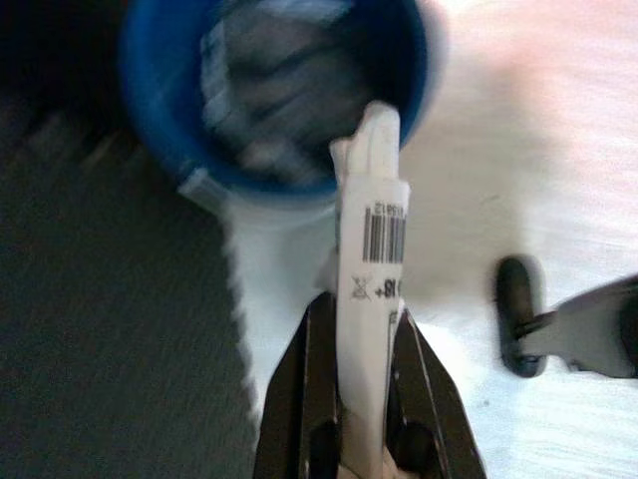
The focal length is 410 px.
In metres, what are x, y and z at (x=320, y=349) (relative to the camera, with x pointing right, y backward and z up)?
(0.000, -0.076, -0.021)

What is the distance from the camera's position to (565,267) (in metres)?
0.633

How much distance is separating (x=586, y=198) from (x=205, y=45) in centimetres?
60.4

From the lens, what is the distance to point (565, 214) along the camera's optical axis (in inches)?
25.10

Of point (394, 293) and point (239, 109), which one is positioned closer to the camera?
point (394, 293)

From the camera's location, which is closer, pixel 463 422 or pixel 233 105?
pixel 463 422

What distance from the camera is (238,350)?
1.814 ft

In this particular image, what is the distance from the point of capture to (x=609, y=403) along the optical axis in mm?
635

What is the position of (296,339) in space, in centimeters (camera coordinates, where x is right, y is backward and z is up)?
(-0.5, -8.4, -2.1)

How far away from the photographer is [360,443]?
0.072 metres

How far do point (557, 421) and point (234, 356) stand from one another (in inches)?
20.00

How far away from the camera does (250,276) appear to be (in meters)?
0.596

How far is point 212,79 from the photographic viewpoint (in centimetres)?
45.9

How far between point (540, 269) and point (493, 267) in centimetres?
7.6

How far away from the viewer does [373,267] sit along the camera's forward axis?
0.073 m

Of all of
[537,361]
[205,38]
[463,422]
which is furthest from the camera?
[537,361]

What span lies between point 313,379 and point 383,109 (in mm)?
55

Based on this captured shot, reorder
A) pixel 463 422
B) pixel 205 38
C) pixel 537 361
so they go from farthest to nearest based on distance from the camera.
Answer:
pixel 537 361 > pixel 205 38 > pixel 463 422

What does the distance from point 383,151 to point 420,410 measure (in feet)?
0.157

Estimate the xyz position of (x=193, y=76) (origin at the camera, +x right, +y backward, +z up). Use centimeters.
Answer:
(-14.3, -44.8, 18.2)

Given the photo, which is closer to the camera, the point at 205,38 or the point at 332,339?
the point at 332,339

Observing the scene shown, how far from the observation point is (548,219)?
63.6cm

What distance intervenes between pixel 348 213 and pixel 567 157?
70.1cm
